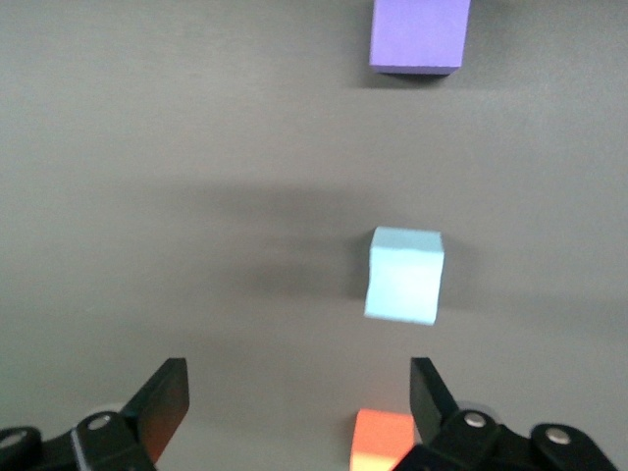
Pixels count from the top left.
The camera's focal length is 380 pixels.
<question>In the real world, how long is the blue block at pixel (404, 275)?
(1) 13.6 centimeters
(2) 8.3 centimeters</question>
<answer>(2) 8.3 centimeters</answer>
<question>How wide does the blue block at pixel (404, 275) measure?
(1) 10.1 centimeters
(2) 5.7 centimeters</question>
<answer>(2) 5.7 centimeters</answer>
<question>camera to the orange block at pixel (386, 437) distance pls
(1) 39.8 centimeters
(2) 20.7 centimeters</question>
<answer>(1) 39.8 centimeters</answer>
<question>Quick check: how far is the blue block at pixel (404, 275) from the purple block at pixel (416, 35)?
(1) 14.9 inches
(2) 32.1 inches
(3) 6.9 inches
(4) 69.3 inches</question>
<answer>(3) 6.9 inches</answer>
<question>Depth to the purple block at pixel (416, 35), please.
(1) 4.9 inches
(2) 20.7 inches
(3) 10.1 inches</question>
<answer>(3) 10.1 inches</answer>
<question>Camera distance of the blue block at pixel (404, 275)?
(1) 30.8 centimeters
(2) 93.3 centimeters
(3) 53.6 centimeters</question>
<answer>(1) 30.8 centimeters</answer>
